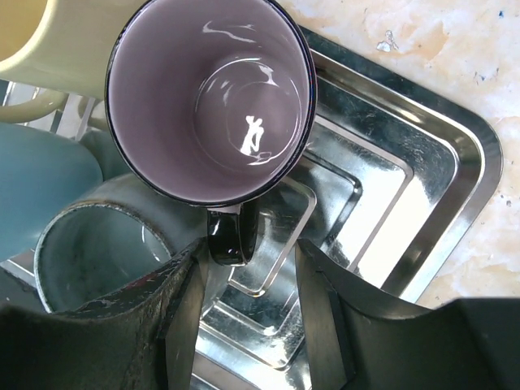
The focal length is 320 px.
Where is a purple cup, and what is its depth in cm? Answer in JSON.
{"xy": [210, 101], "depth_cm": 19.7}
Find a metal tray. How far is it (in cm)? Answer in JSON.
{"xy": [398, 171], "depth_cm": 19.9}
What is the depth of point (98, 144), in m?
0.23
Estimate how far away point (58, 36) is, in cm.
13.4
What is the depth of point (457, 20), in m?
0.18
